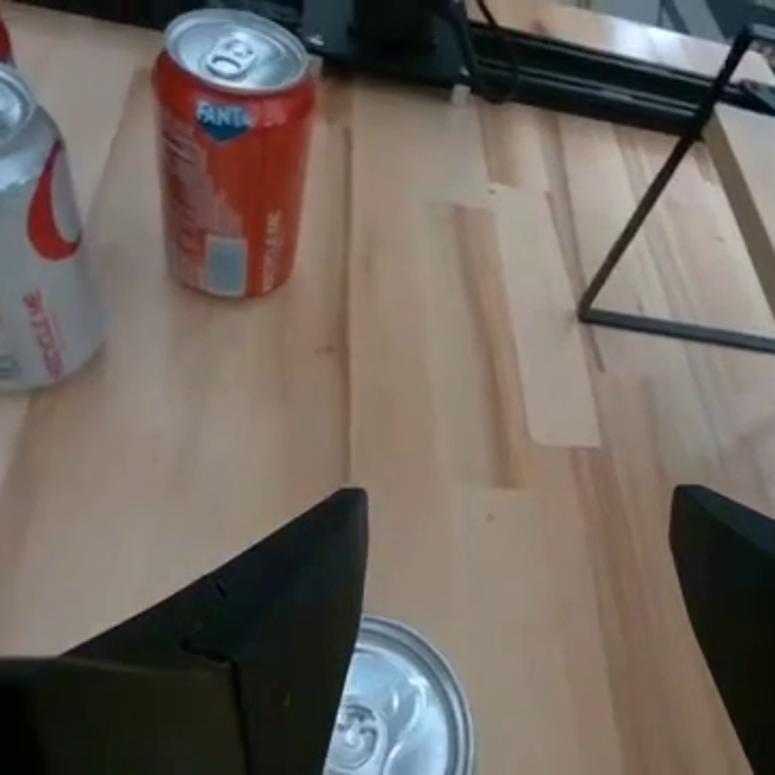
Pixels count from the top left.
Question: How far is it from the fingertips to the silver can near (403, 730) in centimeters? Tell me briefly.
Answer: Measured from the fingertips, the silver can near (403, 730) is 7.6cm away.

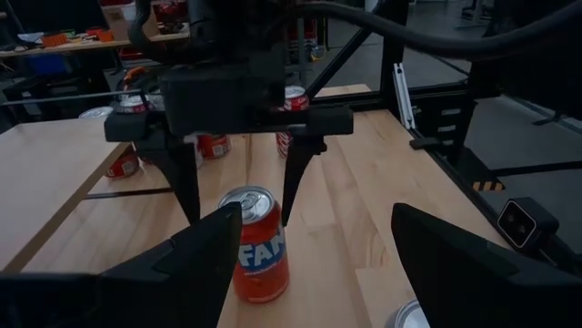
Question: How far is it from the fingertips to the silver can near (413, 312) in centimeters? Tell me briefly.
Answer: Measured from the fingertips, the silver can near (413, 312) is 24.2cm away.

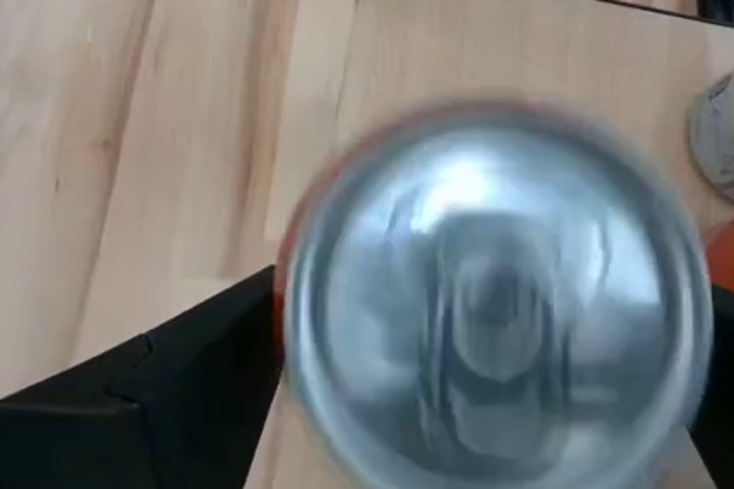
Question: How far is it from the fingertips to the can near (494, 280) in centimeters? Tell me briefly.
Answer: Measured from the fingertips, the can near (494, 280) is 3.3cm away.

